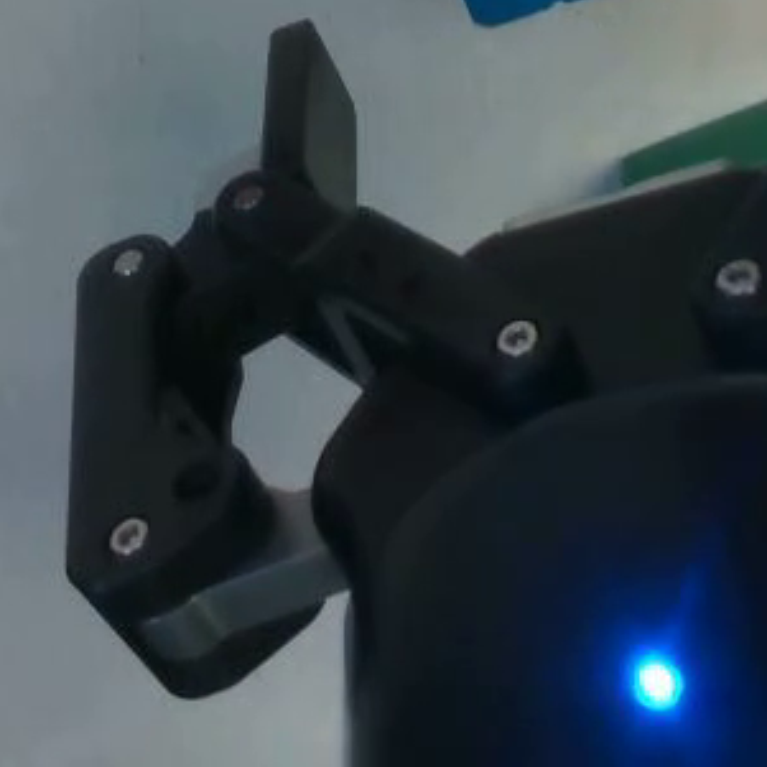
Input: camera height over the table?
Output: The camera is at 0.285 metres.
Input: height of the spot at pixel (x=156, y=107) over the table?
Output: It's 0.000 metres up.
